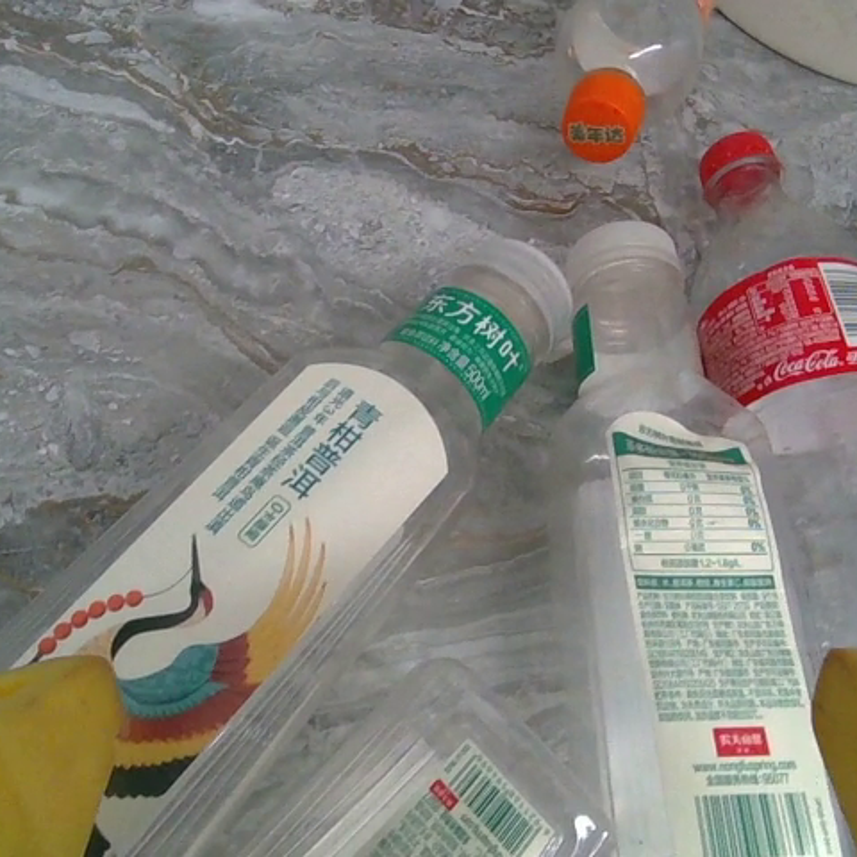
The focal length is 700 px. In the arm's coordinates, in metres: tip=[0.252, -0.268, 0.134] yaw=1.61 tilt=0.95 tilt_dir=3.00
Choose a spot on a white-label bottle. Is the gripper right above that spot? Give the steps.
White-label bottle: pixel (693, 607)
Where the gripper would land: (389, 731)
Offset right in the picture ~ 0.074 m
Offset up in the picture ~ 0.029 m
Picture right, in the arm's axes = (cos(yaw), sin(yaw)) = (cos(1.61), sin(1.61)) = (-0.039, 0.999)
Picture up, in the arm's axes = (-sin(yaw), cos(yaw)) = (-0.999, -0.039)
Move = offset right * picture right + offset up * picture up = 0.074 * (-0.039, 0.999) + 0.029 * (-0.999, -0.039) = (-0.032, 0.073) m
New position = tip + move = (0.252, -0.268) + (-0.032, 0.073) = (0.220, -0.195) m
Distance to move = sqrt((-0.032)**2 + 0.073**2) = 0.080 m
Lined up (within 0.02 m)? 0.080 >= 0.02, so no
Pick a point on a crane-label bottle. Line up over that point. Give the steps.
Crane-label bottle: pixel (284, 516)
Where the gripper would land: (389, 731)
Offset right in the picture ~ -0.026 m
Offset up in the picture ~ 0.042 m
Picture right, in the arm's axes = (cos(yaw), sin(yaw)) = (cos(1.61), sin(1.61)) = (-0.039, 0.999)
Picture up, in the arm's axes = (-sin(yaw), cos(yaw)) = (-0.999, -0.039)
Move = offset right * picture right + offset up * picture up = -0.026 * (-0.039, 0.999) + 0.042 * (-0.999, -0.039) = (-0.041, -0.028) m
New position = tip + move = (0.252, -0.268) + (-0.041, -0.028) = (0.211, -0.296) m
Distance to move = sqrt((-0.041)**2 + (-0.028)**2) = 0.050 m
Lined up before the move (within 0.02 m)? 0.050 >= 0.02, so no
